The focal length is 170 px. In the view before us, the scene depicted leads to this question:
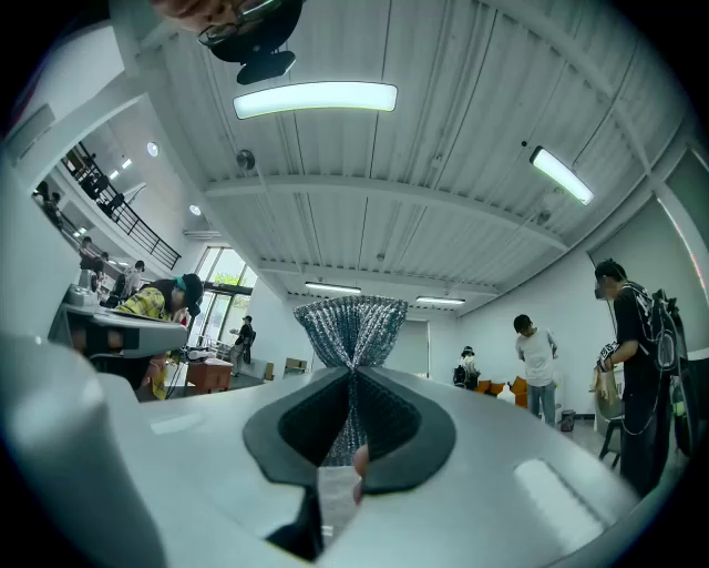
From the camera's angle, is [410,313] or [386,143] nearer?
[386,143]

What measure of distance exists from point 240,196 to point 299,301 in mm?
3526

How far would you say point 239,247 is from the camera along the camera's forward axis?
8.249 feet

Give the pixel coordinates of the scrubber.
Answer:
(352,327)

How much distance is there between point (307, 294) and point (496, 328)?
203.41 inches

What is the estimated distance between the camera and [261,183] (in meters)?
1.456

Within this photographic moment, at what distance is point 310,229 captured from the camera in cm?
236.9

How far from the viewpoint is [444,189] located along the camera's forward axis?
1556 millimetres

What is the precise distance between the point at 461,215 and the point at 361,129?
5.040 feet

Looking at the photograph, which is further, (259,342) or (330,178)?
(259,342)

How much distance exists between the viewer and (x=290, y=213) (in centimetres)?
210.7

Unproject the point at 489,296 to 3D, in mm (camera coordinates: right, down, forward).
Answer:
(3372, 307, 3536)

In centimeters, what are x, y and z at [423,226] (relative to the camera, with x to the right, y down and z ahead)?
(93.4, -77.9, 210.3)

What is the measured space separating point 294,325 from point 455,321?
5063 mm

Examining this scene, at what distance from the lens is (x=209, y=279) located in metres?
5.351

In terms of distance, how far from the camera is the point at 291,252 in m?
2.863

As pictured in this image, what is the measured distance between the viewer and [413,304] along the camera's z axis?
484.4cm

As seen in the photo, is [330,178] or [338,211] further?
[338,211]
